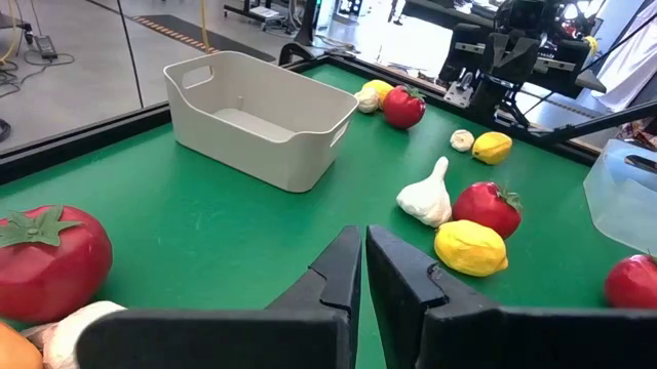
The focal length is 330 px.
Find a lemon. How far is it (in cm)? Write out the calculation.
Position in the image: (468, 246)
Opposite edges: (436, 235), (507, 262)
Span in pixels = √((507 − 436)² + (262 − 235)²) = 76 px
Actual span ≈ 7.0 cm
Distance = focal length × actual span / span in pixels = 330 × 7.0 / 76 = 30.4 cm
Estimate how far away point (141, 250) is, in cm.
26.6
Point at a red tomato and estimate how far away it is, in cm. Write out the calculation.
Position in the image: (53, 276)
Opposite edges: (55, 206), (55, 319)
Span in pixels = 319 − 206 = 113 px
Actual span ≈ 6.5 cm
Distance = focal length × actual span / span in pixels = 330 × 6.5 / 113 = 19.0 cm
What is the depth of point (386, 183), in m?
0.428
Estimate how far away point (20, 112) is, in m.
1.769
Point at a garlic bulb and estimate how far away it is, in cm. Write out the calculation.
Position in the image: (423, 198)
Opposite edges: (422, 181), (450, 216)
Span in pixels = √((450 − 422)² + (216 − 181)²) = 45 px
Actual span ≈ 4.9 cm
Distance = focal length × actual span / span in pixels = 330 × 4.9 / 45 = 35.9 cm
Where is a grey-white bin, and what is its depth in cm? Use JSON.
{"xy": [261, 117], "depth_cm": 47.6}
